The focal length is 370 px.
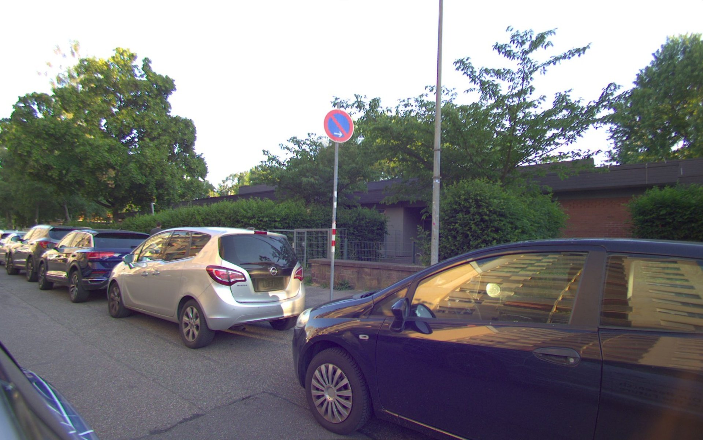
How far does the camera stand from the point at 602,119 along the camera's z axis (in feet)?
31.0

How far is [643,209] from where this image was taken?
1147 cm

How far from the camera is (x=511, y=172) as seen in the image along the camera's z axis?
10.1 meters

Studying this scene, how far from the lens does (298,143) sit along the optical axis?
16.3 metres

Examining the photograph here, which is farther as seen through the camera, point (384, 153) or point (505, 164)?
point (384, 153)

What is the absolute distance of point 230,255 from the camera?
4.77 m

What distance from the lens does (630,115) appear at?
9.17 meters

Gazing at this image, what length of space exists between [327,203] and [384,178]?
2843mm

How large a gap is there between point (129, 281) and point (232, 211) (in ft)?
24.9

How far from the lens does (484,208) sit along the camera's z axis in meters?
7.61

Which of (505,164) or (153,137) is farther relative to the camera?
(153,137)

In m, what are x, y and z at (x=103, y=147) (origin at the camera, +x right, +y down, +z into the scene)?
(-12.87, -3.64, 19.37)

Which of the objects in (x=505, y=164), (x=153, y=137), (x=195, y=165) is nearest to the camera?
(x=505, y=164)

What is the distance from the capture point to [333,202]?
16497mm

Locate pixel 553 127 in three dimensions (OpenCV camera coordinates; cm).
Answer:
(612, -260, 1077)

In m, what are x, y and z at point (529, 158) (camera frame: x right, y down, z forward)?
(5.24, -1.68, 10.43)

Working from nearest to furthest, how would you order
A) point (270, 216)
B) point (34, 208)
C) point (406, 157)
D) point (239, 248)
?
point (239, 248) < point (270, 216) < point (406, 157) < point (34, 208)

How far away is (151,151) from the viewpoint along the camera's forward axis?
20910 millimetres

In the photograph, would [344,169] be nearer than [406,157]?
No

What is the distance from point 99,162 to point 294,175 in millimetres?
11617

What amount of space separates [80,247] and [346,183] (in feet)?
29.2

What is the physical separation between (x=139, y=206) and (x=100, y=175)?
4149 mm

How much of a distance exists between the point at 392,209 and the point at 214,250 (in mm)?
16574
